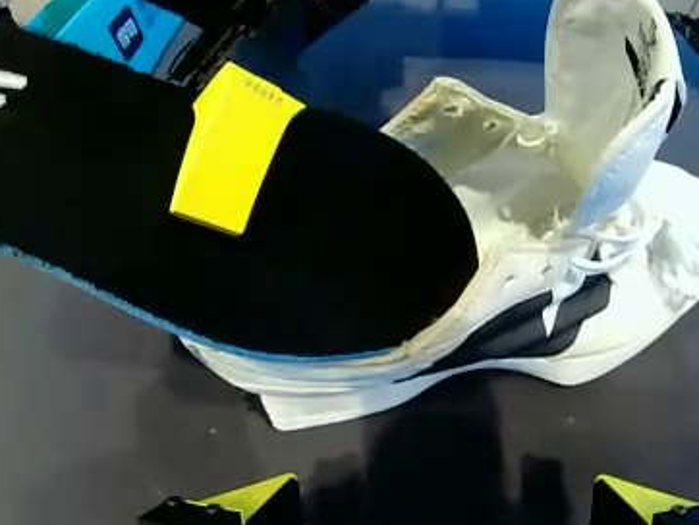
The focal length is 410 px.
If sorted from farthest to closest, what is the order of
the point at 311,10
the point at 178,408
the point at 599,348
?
the point at 178,408 > the point at 599,348 > the point at 311,10

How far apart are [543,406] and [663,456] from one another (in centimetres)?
7.9

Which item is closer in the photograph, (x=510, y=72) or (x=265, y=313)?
(x=265, y=313)

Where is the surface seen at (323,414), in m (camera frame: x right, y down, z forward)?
(-0.015, 0.075, 0.197)

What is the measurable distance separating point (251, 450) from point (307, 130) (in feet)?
0.552

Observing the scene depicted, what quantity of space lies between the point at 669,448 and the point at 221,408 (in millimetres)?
254

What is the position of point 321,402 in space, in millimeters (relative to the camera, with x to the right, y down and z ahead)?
(-16, 68, 194)

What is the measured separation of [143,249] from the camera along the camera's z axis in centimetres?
8.9

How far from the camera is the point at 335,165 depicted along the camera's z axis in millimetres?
113

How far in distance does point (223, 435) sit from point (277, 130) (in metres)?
0.173

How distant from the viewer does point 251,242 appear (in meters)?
0.103

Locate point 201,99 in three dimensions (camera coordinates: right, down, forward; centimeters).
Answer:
(-4.1, -4.4, 9.9)

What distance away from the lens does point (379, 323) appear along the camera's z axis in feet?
0.395

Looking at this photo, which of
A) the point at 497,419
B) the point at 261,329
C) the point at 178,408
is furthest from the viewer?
the point at 178,408

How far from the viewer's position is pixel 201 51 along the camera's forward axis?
153 mm

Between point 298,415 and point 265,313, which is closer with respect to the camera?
point 265,313

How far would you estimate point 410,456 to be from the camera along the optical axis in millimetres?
184

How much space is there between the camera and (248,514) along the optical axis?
0.073 meters

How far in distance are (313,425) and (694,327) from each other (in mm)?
233

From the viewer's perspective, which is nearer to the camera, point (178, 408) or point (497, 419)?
point (497, 419)

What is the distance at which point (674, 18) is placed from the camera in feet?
4.474

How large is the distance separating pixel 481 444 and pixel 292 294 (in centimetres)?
13.4

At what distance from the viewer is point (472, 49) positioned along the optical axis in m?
0.330
